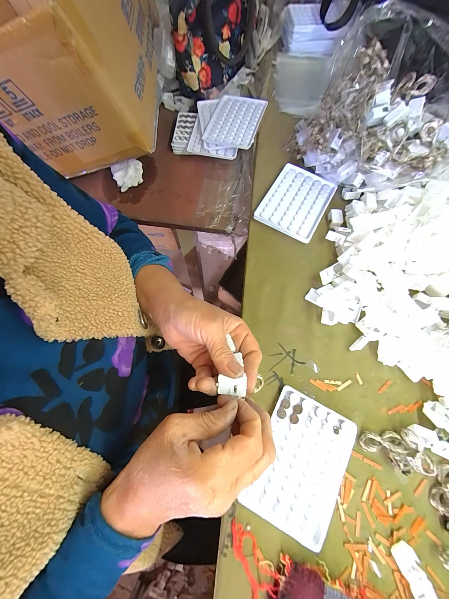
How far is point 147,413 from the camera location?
0.345 metres

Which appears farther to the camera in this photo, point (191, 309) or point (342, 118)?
point (342, 118)

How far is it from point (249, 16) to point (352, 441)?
78.5 cm

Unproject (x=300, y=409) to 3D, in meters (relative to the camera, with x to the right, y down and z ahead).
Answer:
(0.089, 0.129, 0.272)

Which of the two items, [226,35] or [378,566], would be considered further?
[226,35]

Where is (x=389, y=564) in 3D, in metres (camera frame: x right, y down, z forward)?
(0.167, 0.268, 0.234)

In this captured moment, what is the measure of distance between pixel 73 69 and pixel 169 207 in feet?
0.663

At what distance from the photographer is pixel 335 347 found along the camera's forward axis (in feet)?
1.006

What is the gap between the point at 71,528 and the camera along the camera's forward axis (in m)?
0.185

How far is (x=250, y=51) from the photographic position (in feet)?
1.678

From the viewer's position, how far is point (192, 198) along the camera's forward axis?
0.427 m

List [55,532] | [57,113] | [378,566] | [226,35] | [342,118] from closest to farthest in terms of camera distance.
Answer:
1. [55,532]
2. [378,566]
3. [57,113]
4. [342,118]
5. [226,35]

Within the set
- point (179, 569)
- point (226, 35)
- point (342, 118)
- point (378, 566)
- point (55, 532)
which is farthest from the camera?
point (179, 569)

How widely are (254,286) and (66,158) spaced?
369mm

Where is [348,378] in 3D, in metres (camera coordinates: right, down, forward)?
(0.156, 0.100, 0.293)

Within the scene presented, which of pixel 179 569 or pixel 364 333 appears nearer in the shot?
pixel 364 333

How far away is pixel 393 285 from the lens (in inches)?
12.53

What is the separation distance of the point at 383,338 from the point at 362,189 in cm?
22.7

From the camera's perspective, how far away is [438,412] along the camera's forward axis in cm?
27.4

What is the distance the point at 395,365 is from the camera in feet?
0.961

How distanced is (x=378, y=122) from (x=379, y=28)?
13.2 cm

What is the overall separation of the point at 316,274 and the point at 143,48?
0.459m

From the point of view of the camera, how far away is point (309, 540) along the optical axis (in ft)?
0.773
